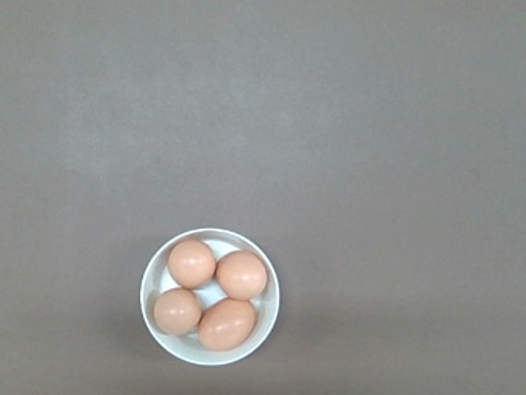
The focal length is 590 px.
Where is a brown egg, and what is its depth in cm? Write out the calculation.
Pixel: (227, 322)
Edges: (200, 324), (253, 324)
Size in the image = 253 - 200 = 53 px
True size ~ 4.6 cm
Distance from the camera = focal length * true size / size in the image = 590 * 4.6 / 53 = 51.2 cm
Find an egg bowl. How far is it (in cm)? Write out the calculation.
Pixel: (221, 240)
Edges: (141, 297), (279, 297)
Size in the image = 279 - 141 = 138 px
True size ~ 12.0 cm
Distance from the camera = focal length * true size / size in the image = 590 * 12.0 / 138 = 51.3 cm
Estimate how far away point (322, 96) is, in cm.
52.2
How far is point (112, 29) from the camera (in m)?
0.525
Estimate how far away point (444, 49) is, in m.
0.510
